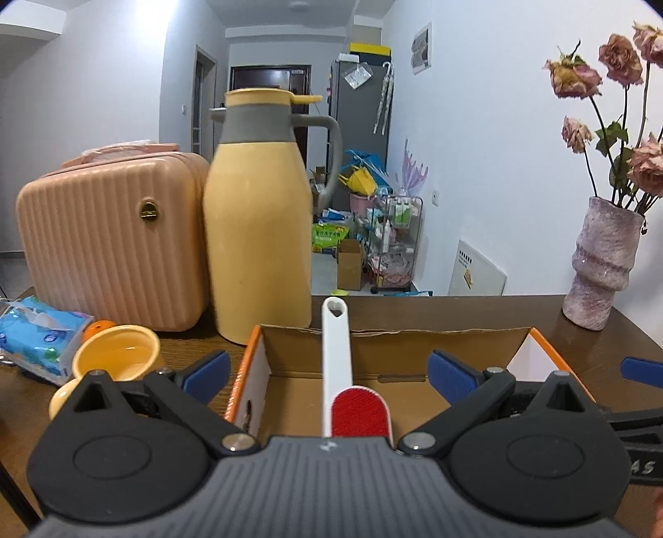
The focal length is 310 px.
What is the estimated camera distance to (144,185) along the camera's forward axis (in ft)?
0.955

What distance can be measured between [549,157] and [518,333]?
0.818 m

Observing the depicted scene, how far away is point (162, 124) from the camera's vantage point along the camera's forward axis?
2.093 meters

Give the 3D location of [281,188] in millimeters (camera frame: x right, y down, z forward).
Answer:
(-55, -99, 333)

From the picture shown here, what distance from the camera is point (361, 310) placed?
48.5cm

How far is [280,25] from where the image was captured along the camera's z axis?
322.2 centimetres

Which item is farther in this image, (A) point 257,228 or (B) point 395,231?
(B) point 395,231

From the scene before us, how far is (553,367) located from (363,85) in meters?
2.889

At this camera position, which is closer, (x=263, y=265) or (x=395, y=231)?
(x=263, y=265)

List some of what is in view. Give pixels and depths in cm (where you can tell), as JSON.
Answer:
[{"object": "yellow cup", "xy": [118, 358], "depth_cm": 27.1}, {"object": "pink case", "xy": [112, 236], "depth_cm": 30.8}, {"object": "open cardboard box", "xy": [414, 344], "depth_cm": 32.6}, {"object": "white-handled lint brush", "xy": [338, 360], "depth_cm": 27.3}, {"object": "vase", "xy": [605, 265]}, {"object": "yellow jug", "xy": [259, 232], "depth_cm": 33.7}]

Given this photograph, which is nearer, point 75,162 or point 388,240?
point 75,162

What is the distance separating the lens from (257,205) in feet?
1.069

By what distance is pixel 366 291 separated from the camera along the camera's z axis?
216.6 cm

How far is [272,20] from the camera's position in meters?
3.051

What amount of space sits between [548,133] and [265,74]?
4.221 meters

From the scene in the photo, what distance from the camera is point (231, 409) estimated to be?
206mm

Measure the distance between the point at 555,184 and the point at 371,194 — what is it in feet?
5.706

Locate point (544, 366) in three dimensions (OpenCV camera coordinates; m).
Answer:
(0.246, 0.104, 0.284)
